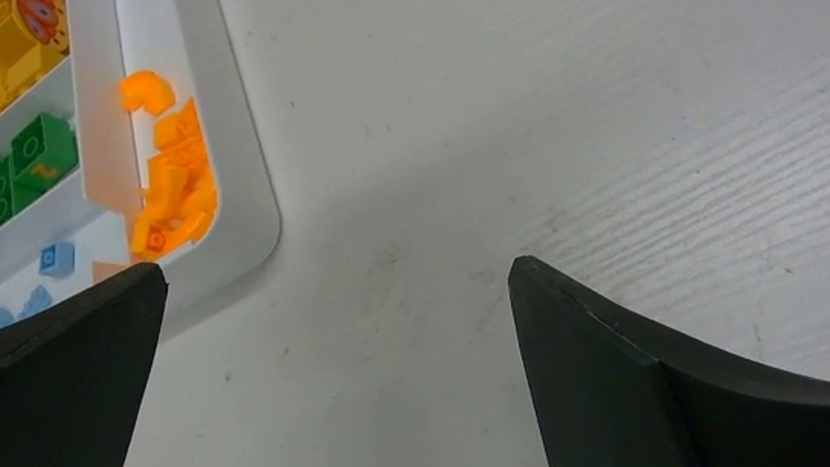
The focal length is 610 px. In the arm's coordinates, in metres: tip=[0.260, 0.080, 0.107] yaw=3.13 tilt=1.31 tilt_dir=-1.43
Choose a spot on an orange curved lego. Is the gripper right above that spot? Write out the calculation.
Orange curved lego: pixel (145, 90)
Spot straight below the gripper: (466, 325)
Error right in the image ≈ -0.170 m
Error up in the image ≈ 0.145 m
Image right, in the arm's axes = (cos(yaw), sin(yaw)) = (cos(3.13), sin(3.13)) = (-1.000, 0.012)
Image up, in the arm's axes = (-sin(yaw), cos(yaw)) = (-0.012, -1.000)
Move = error right · image right + error up · image up = -0.170 · (-1.000, 0.012) + 0.145 · (-0.012, -1.000) = (0.168, -0.147) m
Goal = tip + move = (0.260, 0.080) + (0.168, -0.147) = (0.428, -0.067) m
Distance to move = √(0.168² + (-0.147)²) = 0.223 m
Lined up (within 0.02 m)? 0.223 ≥ 0.02, so no
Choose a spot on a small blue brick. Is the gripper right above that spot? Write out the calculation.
Small blue brick: pixel (57, 260)
Spot straight below the gripper: (466, 325)
Error right in the image ≈ -0.221 m
Error up in the image ≈ 0.054 m
Image right, in the arm's axes = (cos(yaw), sin(yaw)) = (cos(3.13), sin(3.13)) = (-1.000, 0.012)
Image up, in the arm's axes = (-sin(yaw), cos(yaw)) = (-0.012, -1.000)
Move = error right · image right + error up · image up = -0.221 · (-1.000, 0.012) + 0.054 · (-0.012, -1.000) = (0.220, -0.057) m
Goal = tip + move = (0.260, 0.080) + (0.220, -0.057) = (0.480, 0.023) m
Distance to move = √(0.220² + (-0.057)²) = 0.227 m
Lined up (within 0.02 m)? 0.227 ≥ 0.02, so no
